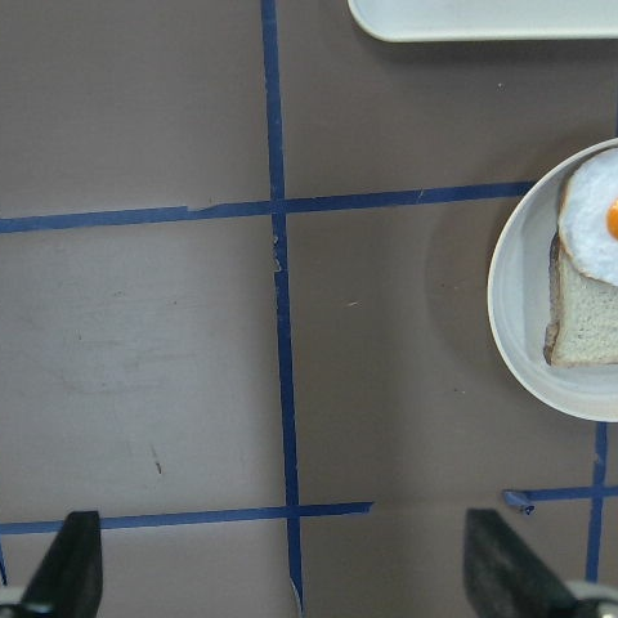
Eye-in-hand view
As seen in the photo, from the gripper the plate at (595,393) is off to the right.
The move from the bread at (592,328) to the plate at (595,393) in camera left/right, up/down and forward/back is 0.01 m right, 0.05 m down and 0.02 m forward.
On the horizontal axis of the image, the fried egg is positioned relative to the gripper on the right.
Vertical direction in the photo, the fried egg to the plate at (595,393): down.
